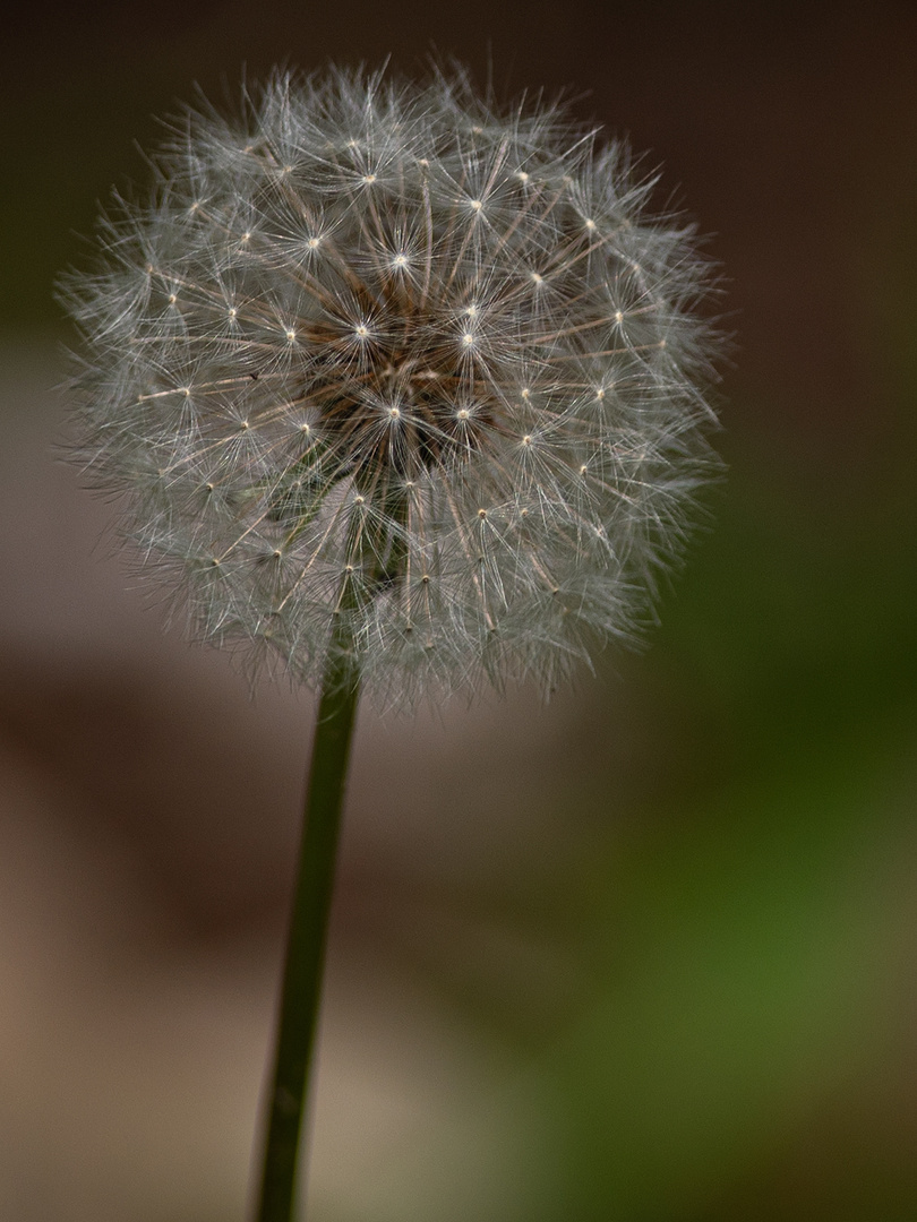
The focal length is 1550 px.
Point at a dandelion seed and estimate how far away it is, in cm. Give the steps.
Position in the image: (397, 380)
Endpoints: (113, 218), (682, 547)
Apparent span = sqrt((682 - 113)^2 + (547 - 218)^2) = 657 px
Real span: about 4.4 cm
Distance = focal length * real span / apparent span = 1550 * 4.4 / 657 = 10.4 cm
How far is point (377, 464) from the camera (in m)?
0.099
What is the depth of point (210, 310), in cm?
10.5
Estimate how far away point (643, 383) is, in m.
0.108
